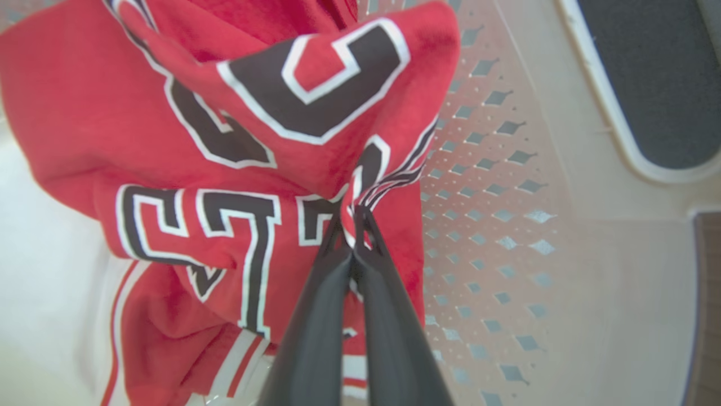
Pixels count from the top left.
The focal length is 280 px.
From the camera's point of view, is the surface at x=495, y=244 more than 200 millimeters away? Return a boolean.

False

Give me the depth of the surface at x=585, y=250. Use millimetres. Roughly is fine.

Its depth is about 91 millimeters.

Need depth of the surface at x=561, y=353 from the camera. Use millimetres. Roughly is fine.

The depth is 89 millimeters.

